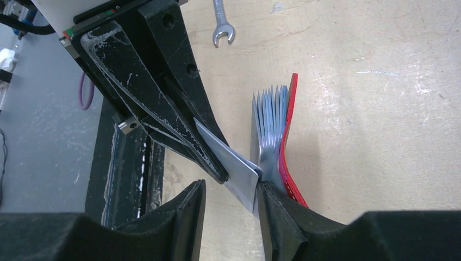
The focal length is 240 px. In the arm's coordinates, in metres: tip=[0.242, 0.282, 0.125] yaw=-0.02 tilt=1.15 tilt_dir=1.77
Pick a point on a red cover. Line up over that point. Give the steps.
Red cover: pixel (284, 172)
Where the gripper would land: (244, 194)
Error right in the image ≈ 0.035 m
Error up in the image ≈ 0.008 m
Image right, in the arm's axes = (cos(yaw), sin(yaw)) = (cos(-0.02), sin(-0.02)) = (1.000, -0.020)
Image up, in the arm's axes = (-sin(yaw), cos(yaw)) = (0.020, 1.000)
Move = error right × image right + error up × image up = 0.035 × (1.000, -0.020) + 0.008 × (0.020, 1.000) = (0.035, 0.007) m
Goal = tip + move = (0.242, 0.282) + (0.035, 0.007) = (0.277, 0.289) m
Length of the move = √(0.035² + 0.007²) = 0.036 m
Lined up to begin with (within 0.02 m)? 0.036 ≥ 0.02, so no
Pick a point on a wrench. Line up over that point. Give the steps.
Wrench: pixel (224, 29)
Where the gripper would land: (244, 194)
Error right in the image ≈ -0.060 m
Error up in the image ≈ 0.245 m
Image right, in the arm's axes = (cos(yaw), sin(yaw)) = (cos(-0.02), sin(-0.02)) = (1.000, -0.020)
Image up, in the arm's axes = (-sin(yaw), cos(yaw)) = (0.020, 1.000)
Move = error right × image right + error up × image up = -0.060 × (1.000, -0.020) + 0.245 × (0.020, 1.000) = (-0.055, 0.246) m
Goal = tip + move = (0.242, 0.282) + (-0.055, 0.246) = (0.187, 0.528) m
Length of the move = √((-0.055)² + 0.246²) = 0.252 m
Lined up to begin with (within 0.02 m)? 0.252 ≥ 0.02, so no
